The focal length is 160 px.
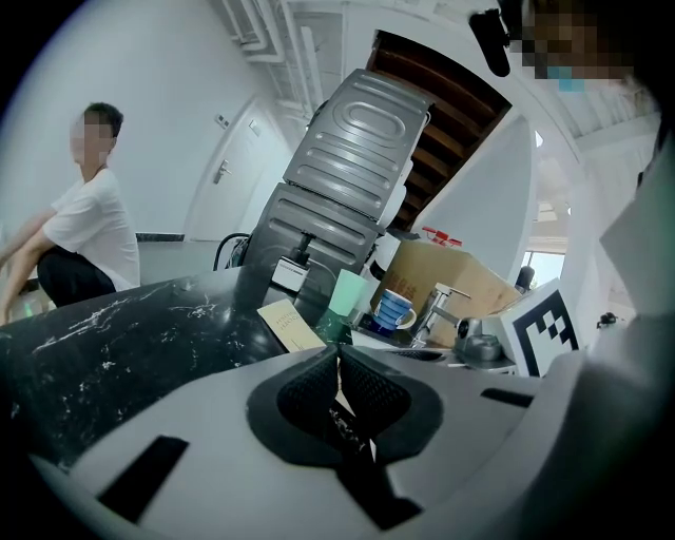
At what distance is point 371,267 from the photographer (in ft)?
4.450

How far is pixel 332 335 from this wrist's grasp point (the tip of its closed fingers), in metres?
0.153

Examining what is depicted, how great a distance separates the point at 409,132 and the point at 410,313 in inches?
31.87

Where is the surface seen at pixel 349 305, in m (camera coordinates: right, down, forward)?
(0.025, 0.080, 0.347)

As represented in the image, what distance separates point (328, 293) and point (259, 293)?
445mm

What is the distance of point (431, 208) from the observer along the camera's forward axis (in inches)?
75.07

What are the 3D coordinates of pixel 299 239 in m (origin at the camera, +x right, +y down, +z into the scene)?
(-0.167, -0.126, 0.657)

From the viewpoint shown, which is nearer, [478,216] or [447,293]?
[447,293]

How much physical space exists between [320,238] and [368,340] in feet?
1.509

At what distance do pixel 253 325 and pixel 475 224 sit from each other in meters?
1.542

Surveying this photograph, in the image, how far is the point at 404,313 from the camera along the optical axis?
34.2 centimetres

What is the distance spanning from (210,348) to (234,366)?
30 mm

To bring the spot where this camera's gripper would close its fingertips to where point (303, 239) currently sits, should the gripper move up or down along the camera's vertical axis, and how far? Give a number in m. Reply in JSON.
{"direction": "up", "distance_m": 0.119}

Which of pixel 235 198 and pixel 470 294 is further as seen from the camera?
pixel 235 198

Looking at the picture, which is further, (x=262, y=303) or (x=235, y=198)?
(x=235, y=198)

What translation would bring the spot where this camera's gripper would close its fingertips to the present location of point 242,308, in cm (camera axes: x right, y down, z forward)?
(-14.2, 0.1, 8.9)

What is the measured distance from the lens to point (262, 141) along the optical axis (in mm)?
1892

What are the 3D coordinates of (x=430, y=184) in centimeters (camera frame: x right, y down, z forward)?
(109.9, -101.9, 160.6)

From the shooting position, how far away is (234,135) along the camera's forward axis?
1.395m

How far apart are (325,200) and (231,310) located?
1.880ft

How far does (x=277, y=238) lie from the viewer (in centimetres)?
65.6

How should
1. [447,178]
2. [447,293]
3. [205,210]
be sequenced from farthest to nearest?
1. [205,210]
2. [447,178]
3. [447,293]

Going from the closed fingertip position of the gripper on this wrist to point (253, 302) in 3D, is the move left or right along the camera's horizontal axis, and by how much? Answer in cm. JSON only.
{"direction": "left", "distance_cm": 14.1}

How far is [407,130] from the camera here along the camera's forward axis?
57.9cm

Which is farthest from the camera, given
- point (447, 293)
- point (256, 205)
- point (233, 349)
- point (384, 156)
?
point (256, 205)

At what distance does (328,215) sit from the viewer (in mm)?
643

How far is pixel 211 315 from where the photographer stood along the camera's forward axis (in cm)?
15.3
